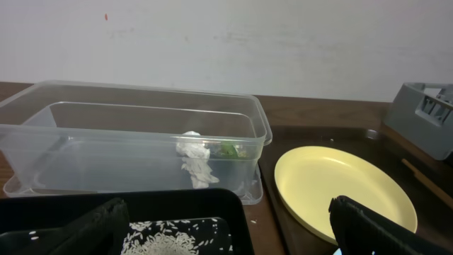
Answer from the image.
- How far does the hand need to go straight ahead to be even with the plate located at <321, 173> (centimeters)? No need to be exact. Say it as you would aloud.
- twenty-three centimetres
- What's the sideways correction so the jaws line up with the plate located at <321, 173> (centimeters)? No need to be exact. Say it as you would aloud.
- fifteen centimetres to the right
